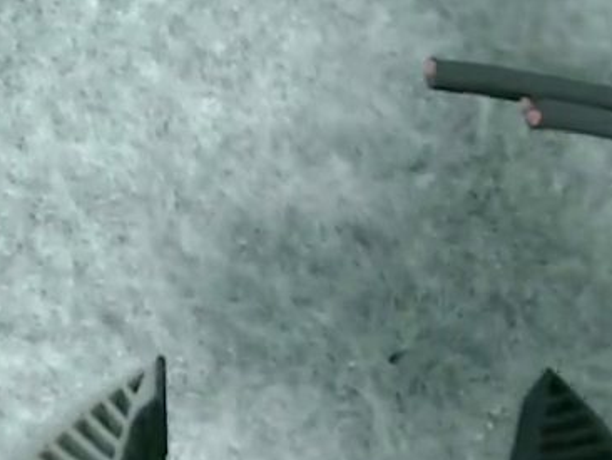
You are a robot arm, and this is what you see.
Query: I want to know how far pixel (305,298) is from the camera. Give it in inches.
Result: 4.9
Query: How far does the camera sit from pixel (559,293)? Give it in inches.
Result: 5.0
Query: Camera-to-pixel (385,213) range? Give it in inches.
Result: 4.9
Query: what depth is pixel (507,122) at
Give it in inches.
Result: 4.9
